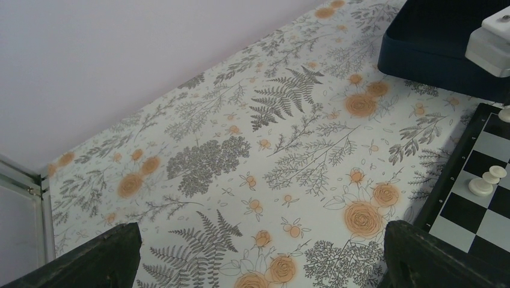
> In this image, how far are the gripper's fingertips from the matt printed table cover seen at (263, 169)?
about 10.3 inches
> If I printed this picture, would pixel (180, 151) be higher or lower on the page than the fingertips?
higher
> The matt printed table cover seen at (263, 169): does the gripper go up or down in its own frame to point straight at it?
down
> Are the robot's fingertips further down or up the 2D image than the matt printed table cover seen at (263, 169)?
down
